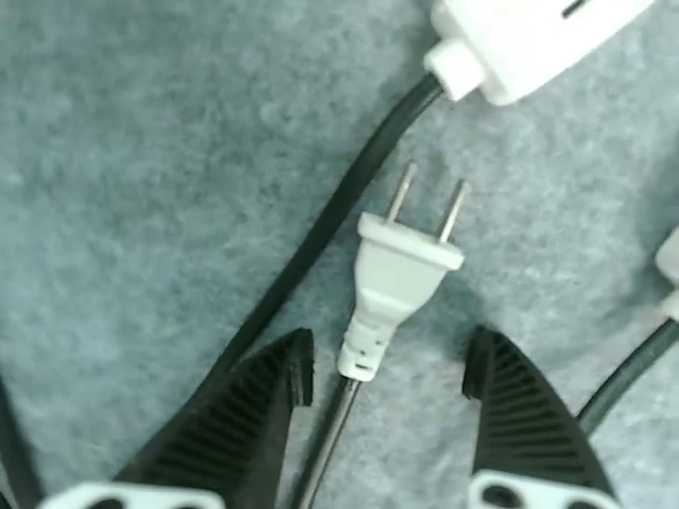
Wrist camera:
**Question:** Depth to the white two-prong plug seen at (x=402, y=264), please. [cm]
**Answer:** Estimated at 10.3 cm.

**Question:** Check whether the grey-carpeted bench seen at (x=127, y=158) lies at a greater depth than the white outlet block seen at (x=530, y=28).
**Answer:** yep

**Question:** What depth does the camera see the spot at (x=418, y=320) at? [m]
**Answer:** Its depth is about 0.115 m.

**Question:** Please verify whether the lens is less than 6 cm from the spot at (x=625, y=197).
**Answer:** nope

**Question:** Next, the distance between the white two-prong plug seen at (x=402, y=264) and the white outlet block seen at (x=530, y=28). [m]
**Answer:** 0.051 m

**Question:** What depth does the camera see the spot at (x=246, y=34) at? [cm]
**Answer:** Around 10.4 cm.

